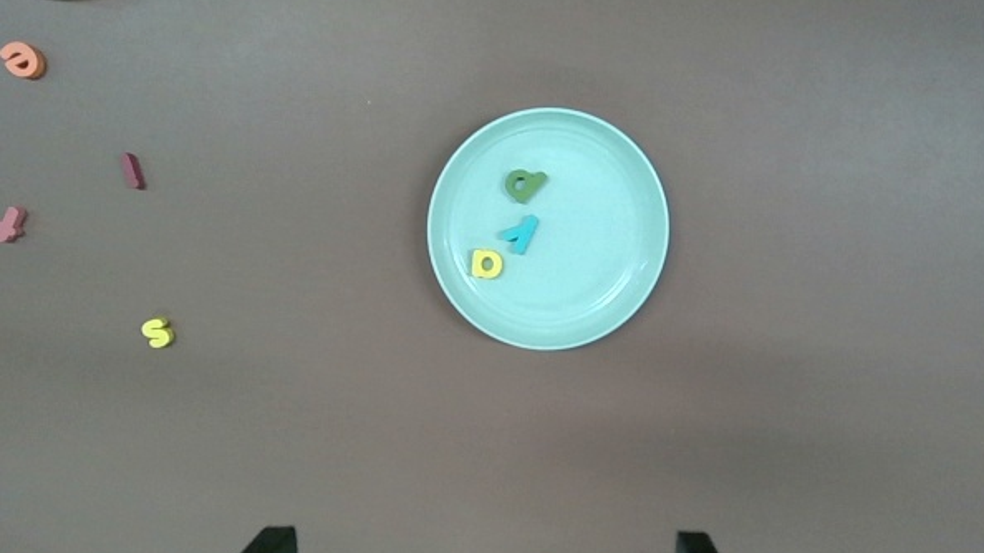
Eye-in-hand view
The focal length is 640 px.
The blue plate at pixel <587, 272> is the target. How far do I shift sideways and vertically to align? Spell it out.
Six centimetres to the right and five centimetres up.

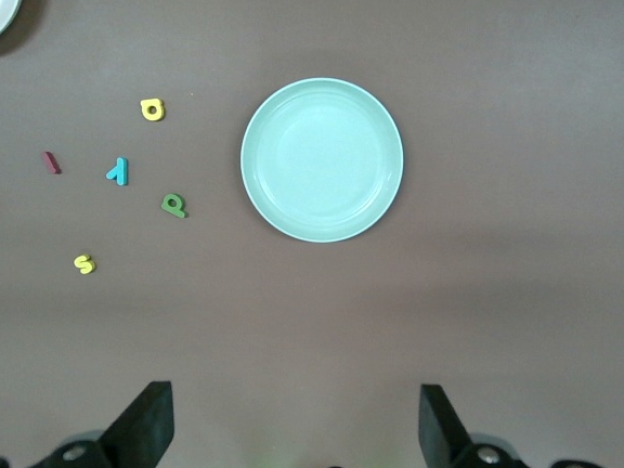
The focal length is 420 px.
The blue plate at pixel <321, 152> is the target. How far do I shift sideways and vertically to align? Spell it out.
One centimetre to the right and thirteen centimetres up.

